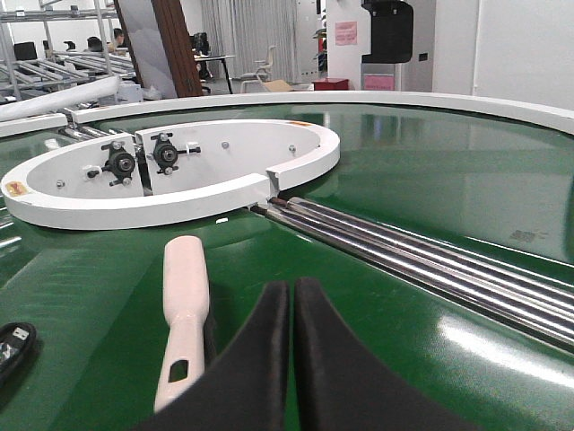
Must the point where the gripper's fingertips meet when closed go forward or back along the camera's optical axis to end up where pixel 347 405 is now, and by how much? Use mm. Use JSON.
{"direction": "back", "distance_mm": 56}

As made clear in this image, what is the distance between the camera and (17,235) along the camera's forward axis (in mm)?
637

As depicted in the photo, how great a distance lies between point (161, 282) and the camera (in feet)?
1.613

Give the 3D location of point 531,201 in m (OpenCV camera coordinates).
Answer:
(0.343, 0.000, 0.634)

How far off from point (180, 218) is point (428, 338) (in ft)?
1.250

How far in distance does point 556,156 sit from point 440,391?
65.7 centimetres

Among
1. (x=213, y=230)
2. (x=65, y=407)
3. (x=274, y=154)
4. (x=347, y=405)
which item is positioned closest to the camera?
(x=347, y=405)

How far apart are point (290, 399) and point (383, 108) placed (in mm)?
1213

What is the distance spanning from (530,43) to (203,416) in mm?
3423

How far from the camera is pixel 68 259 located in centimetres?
55.8

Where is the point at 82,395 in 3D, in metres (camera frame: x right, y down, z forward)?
(-0.158, 0.149, 0.344)

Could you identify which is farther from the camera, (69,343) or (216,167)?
(216,167)

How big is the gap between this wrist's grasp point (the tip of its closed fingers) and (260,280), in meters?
0.368

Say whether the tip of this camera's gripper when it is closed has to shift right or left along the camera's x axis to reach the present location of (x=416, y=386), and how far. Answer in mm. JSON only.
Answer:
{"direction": "right", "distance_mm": 93}

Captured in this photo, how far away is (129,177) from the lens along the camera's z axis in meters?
1.068

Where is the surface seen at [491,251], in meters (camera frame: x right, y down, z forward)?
(0.229, 0.057, 0.505)

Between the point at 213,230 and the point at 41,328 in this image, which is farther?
the point at 213,230

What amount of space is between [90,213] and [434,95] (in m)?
1.092

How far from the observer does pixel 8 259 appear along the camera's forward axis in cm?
57.0

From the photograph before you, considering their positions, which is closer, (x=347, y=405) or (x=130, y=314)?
(x=347, y=405)

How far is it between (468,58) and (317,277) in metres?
3.230

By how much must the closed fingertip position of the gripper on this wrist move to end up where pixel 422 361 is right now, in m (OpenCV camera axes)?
(0.105, 0.095, 0.230)

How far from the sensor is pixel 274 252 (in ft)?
1.772

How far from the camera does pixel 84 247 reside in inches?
23.09

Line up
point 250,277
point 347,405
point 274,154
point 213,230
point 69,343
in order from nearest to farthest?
point 347,405
point 69,343
point 250,277
point 213,230
point 274,154

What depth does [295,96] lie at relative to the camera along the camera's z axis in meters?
1.647

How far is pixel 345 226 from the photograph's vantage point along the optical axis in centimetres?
59.9
